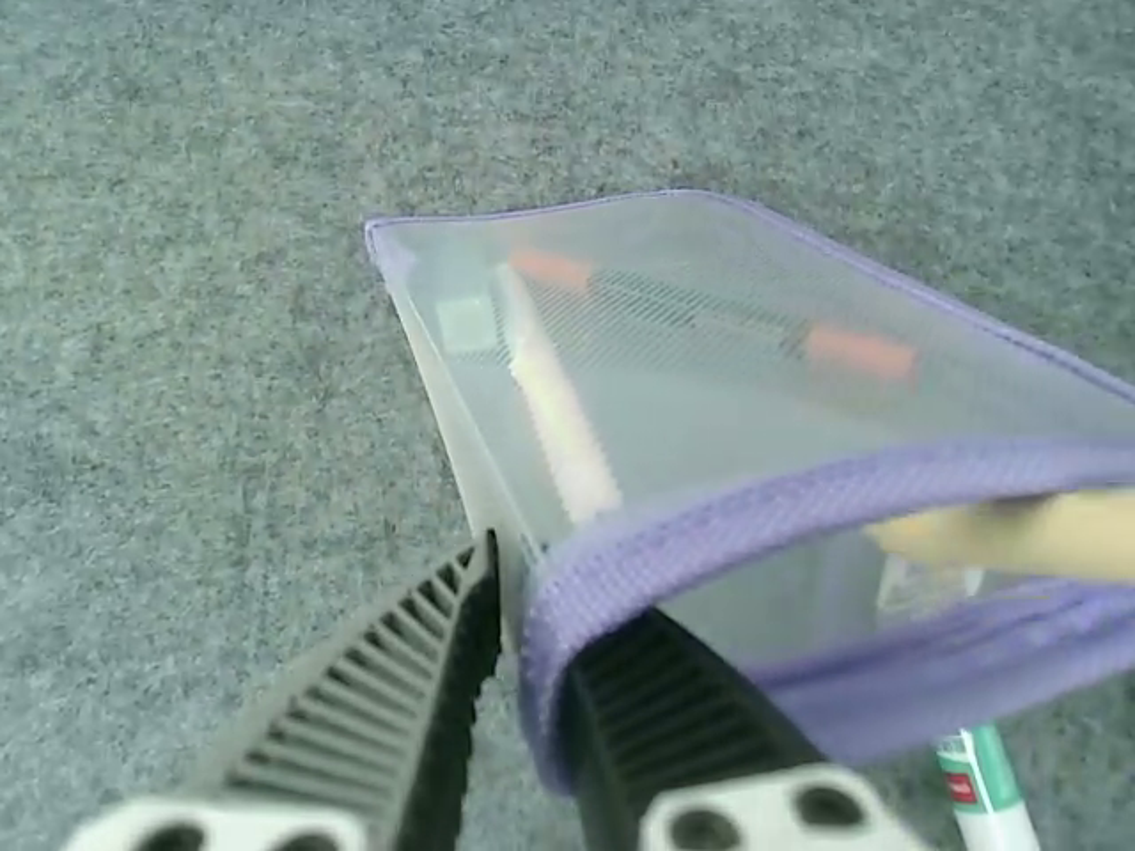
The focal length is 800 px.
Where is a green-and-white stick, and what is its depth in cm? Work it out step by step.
Position in the image: (978, 793)
Opposite edges: (953, 806), (1016, 784)
Span in the image = √((1016 − 953)² + (806 − 784)²) = 67 px
True span ≈ 2.0 cm
Distance from the camera = focal length × true span ÷ span in the image = 800 × 2.0 ÷ 67 = 23.9 cm
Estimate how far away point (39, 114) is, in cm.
29.2
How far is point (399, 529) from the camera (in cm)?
26.3
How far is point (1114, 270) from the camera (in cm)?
29.8
